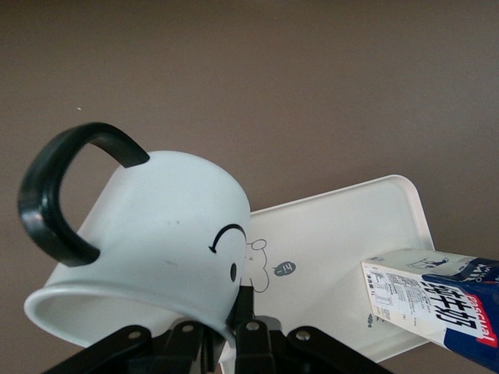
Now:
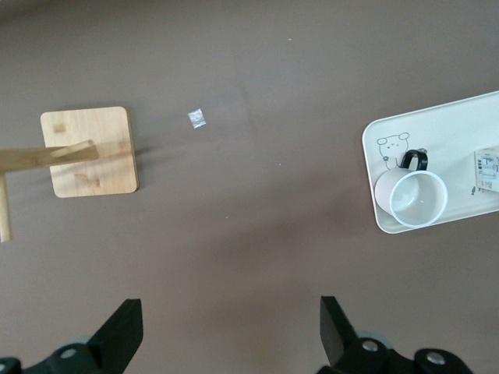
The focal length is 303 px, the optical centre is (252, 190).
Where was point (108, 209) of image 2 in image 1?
out of view
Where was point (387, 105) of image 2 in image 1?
hidden
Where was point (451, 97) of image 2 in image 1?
[318, 187]
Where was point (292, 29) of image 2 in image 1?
[84, 95]
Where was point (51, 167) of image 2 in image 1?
out of view
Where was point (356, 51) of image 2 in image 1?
[180, 126]
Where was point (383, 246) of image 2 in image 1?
out of view
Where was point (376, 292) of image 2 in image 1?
out of view
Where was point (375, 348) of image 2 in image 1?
on the gripper
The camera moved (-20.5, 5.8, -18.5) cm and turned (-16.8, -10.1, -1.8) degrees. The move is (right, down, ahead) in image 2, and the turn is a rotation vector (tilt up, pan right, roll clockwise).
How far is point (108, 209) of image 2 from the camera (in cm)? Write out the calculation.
In image 1: out of view, so can't triangulate
Depth ~ 58.5 cm
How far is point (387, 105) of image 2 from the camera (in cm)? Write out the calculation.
In image 1: hidden, so can't triangulate
Depth ~ 54.5 cm
